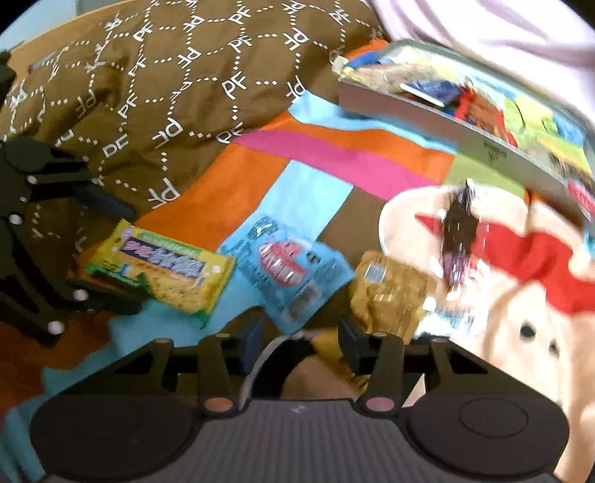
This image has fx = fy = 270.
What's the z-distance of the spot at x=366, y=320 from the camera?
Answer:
approximately 176 millimetres
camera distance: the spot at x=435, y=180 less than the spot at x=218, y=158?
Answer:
yes
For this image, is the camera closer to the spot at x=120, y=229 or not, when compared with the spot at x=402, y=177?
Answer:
yes
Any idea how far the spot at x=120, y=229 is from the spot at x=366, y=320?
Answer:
approximately 199 millimetres
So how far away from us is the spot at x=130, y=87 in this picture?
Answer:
approximately 251 millimetres
